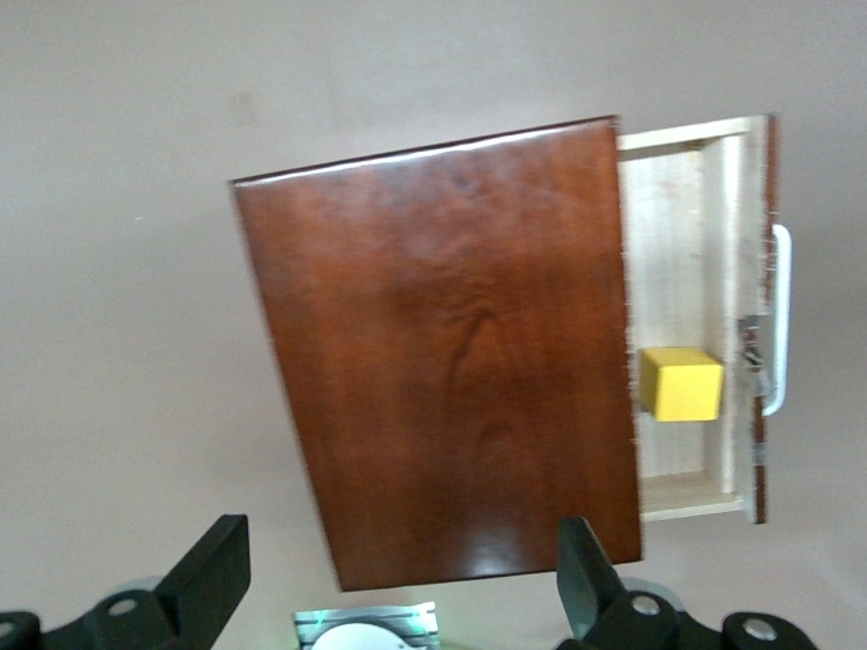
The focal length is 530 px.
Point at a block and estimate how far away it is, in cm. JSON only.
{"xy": [682, 383], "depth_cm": 42.1}
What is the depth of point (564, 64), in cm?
50.6
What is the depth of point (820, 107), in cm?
50.2
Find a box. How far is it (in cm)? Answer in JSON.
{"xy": [447, 352], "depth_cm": 37.8}
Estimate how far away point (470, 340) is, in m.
0.38
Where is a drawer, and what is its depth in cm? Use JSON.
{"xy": [684, 229], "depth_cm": 43.5}
